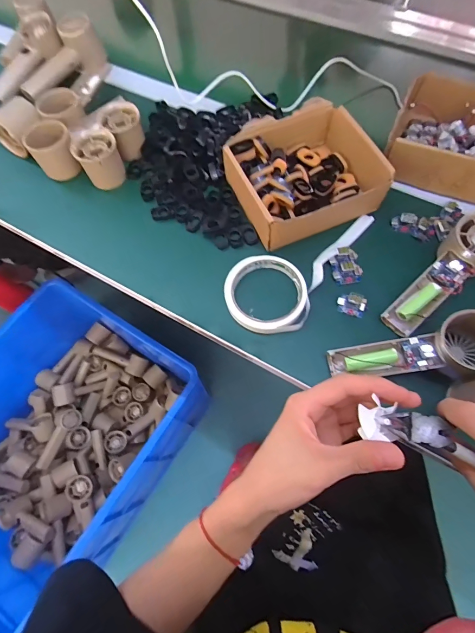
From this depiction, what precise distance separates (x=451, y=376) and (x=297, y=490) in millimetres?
210

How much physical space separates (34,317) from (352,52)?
117.1 cm

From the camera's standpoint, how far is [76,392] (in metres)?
0.913

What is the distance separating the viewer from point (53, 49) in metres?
0.521

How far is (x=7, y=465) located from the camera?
81.6 cm

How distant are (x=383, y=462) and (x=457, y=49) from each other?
82.1cm

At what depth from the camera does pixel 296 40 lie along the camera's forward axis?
106.9 centimetres

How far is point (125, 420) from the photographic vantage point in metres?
0.952

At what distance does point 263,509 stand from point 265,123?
422mm

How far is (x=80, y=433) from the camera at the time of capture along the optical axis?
0.877 metres

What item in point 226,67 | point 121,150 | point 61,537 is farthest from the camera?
point 226,67

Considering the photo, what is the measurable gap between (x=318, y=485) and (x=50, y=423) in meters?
0.870

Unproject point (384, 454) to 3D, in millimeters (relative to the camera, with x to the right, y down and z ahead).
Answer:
(99, 93, 217)

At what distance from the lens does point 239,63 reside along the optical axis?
3.780 feet

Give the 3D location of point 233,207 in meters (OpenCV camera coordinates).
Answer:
(-0.005, -0.144, 0.428)

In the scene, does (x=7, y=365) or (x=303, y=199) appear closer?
(x=303, y=199)

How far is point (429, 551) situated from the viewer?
407 mm

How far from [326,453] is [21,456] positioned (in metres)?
0.887

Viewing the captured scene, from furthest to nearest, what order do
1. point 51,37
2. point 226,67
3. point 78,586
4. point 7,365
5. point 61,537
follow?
1. point 226,67
2. point 7,365
3. point 61,537
4. point 51,37
5. point 78,586

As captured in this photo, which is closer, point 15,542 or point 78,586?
point 78,586

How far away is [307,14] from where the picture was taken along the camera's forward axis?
0.905m

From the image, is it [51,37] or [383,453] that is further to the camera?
[51,37]

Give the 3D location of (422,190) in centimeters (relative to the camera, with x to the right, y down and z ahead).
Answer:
(24.5, -16.7, 42.5)
